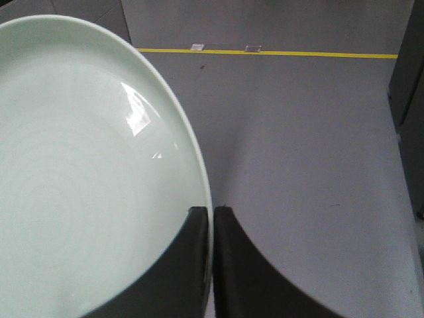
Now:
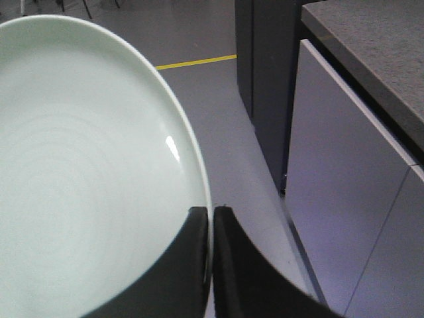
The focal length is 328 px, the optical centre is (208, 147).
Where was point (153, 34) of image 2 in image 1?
[302, 20]
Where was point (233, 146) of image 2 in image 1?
[369, 151]
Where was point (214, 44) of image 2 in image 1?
[368, 39]
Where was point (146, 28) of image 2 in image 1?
[295, 12]
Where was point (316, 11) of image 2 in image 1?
out of view
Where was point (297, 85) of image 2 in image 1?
out of view
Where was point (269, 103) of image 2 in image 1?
out of view
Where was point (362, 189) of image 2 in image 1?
out of view
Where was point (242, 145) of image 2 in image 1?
[380, 153]
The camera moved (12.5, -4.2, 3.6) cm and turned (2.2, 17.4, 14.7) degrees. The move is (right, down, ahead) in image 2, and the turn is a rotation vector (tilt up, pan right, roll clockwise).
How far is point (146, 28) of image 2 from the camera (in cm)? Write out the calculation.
Same point in image 1: (295, 12)
Lens distortion: small
With the camera's turn undone = (295, 12) rotated by (-2.2, -17.4, -14.7) degrees = (160, 24)
Disparity in x = 160 - 146 = 14 px
Pixels from centre = 160 - 208 = -48 px
Depth = (focal length * move right - pixels from centre * move ahead) / disparity = (328 * 12.5 - (-48) * 3.6) / 14 = (4100 - (-172.8)) / 14 = 4272.8 / 14 = 305.2 cm
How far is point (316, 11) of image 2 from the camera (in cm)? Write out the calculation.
Same point in image 1: out of view, so can't triangulate
Estimated depth ~ 73.6 cm
